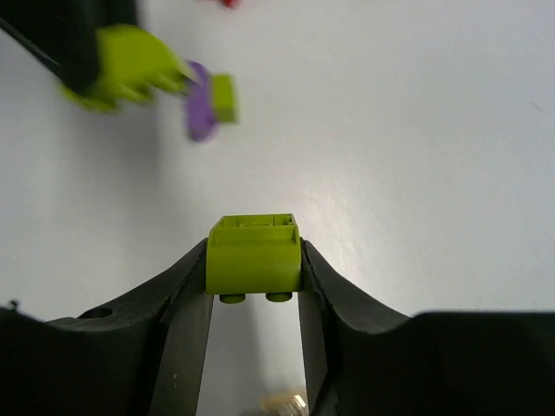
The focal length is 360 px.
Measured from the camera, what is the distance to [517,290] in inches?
11.81

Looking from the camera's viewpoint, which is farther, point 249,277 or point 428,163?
point 428,163

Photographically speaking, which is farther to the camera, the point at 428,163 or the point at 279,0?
the point at 279,0

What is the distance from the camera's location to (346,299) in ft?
0.28

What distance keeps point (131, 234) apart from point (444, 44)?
34.1 cm

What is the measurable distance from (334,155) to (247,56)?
128 millimetres

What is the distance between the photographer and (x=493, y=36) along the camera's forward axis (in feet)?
1.15

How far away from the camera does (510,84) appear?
0.34 meters

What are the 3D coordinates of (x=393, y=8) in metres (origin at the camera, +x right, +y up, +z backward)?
(0.114, 0.197, -0.357)

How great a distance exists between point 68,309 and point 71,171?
12.0 cm

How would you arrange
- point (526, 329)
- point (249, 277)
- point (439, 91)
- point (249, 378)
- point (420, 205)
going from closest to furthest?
1. point (526, 329)
2. point (249, 277)
3. point (249, 378)
4. point (420, 205)
5. point (439, 91)

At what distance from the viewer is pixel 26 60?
344mm

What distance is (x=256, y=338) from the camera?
0.29 meters

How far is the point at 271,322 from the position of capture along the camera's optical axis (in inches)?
11.58

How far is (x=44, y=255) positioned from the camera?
0.30 meters

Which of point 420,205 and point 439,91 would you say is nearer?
point 420,205

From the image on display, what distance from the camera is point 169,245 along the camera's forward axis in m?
0.31

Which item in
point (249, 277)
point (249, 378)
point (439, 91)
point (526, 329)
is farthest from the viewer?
point (439, 91)

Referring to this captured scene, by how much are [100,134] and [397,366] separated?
0.35 meters

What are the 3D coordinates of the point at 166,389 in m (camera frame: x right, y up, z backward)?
(-0.023, -0.038, -0.076)

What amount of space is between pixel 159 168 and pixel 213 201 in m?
0.06

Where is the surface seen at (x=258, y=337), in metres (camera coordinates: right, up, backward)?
(-0.015, -0.104, -0.292)

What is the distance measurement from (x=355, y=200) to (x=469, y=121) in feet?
0.43
